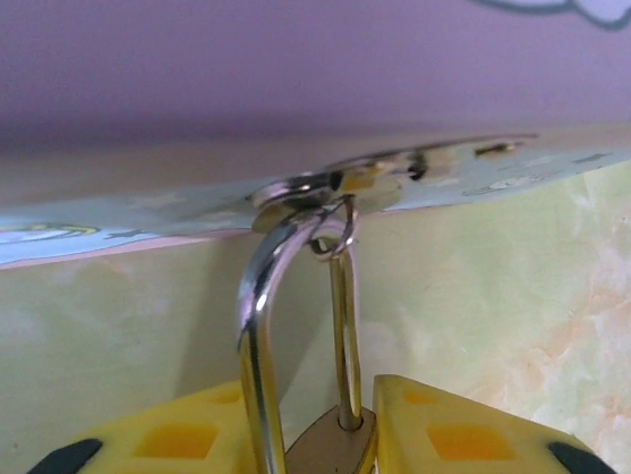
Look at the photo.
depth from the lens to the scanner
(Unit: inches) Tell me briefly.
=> I don't see any scanner in this image.
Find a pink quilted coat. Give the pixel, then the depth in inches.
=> I can't find the pink quilted coat in this picture.
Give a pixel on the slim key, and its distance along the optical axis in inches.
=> I don't see a slim key.
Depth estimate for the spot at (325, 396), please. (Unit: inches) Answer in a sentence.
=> From the lens, the spot at (325, 396) is about 4.0 in away.
